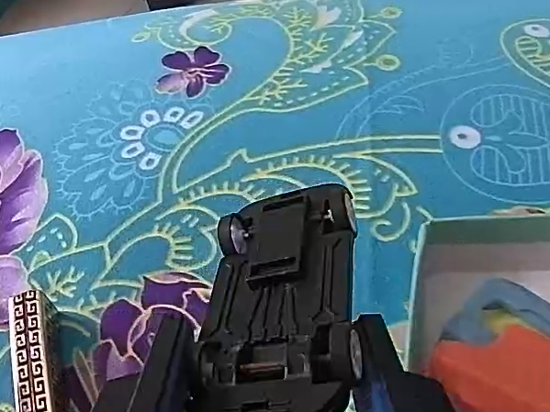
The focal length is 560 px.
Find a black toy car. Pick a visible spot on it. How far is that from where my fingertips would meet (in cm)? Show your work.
Where the fingertips would meet: at (270, 341), depth: about 12.9 cm
Black toy car: at (275, 332), depth: about 11.7 cm
Forward = object depth - fingertip depth = 11.7 - 12.9 = -1.2 cm
Right of the fingertips: about 0.1 cm
Down from the fingertips: about -0.6 cm
Total distance = sqrt(forward^2 + right^2 + down^2) = sqrt((-1.2)^2 + 0.1^2 + (-0.6)^2) = 1.3 cm
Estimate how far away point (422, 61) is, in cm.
29.4
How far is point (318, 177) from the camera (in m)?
0.26
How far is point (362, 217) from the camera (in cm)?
23.8
